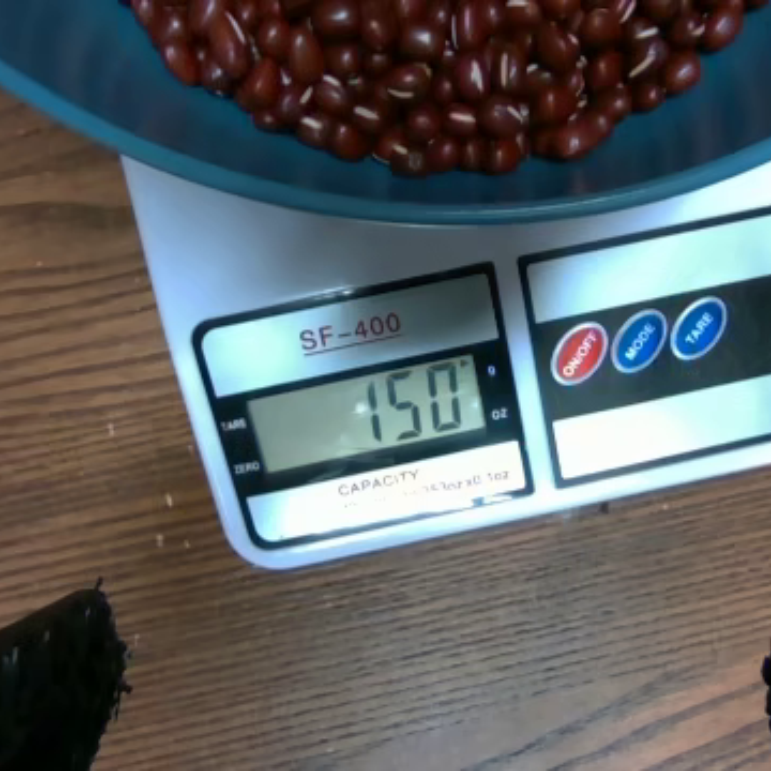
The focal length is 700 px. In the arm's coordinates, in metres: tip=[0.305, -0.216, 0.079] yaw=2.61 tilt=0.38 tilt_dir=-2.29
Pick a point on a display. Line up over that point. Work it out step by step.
Display: at (382, 410)
Where the gripper would land: (436, 503)
Error right in the image ≈ -0.012 m
Error up in the image ≈ 0.023 m
Image right, in the arm's axes = (cos(yaw), sin(yaw)) = (cos(2.61), sin(2.61)) = (-0.862, 0.507)
Image up, in the arm's axes = (-sin(yaw), cos(yaw)) = (-0.507, -0.862)
Move = error right * image right + error up * image up = -0.012 * (-0.862, 0.507) + 0.023 * (-0.507, -0.862) = (-0.001, -0.026) m
Target = tip + move = (0.305, -0.216) + (-0.001, -0.026) = (0.304, -0.242) m
Distance to move = sqrt((-0.001)^2 + (-0.026)^2) = 0.026 m
Lined up to begin with (within 0.02 m)? 0.026 >= 0.02, so no
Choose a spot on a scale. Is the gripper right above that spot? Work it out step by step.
Scale: at (452, 378)
Where the gripper would land: (436, 503)
Error right in the image ≈ 0.003 m
Error up in the image ≈ 0.030 m
Image right, in the arm's axes = (cos(yaw), sin(yaw)) = (cos(2.61), sin(2.61)) = (-0.862, 0.507)
Image up, in the arm's axes = (-sin(yaw), cos(yaw)) = (-0.507, -0.862)
Move = error right * image right + error up * image up = 0.003 * (-0.862, 0.507) + 0.030 * (-0.507, -0.862) = (-0.018, -0.024) m
Target = tip + move = (0.305, -0.216) + (-0.018, -0.024) = (0.287, -0.240) m
Distance to move = sqrt((-0.018)^2 + (-0.024)^2) = 0.030 m
Lined up (within 0.02 m)? 0.030 >= 0.02, so no
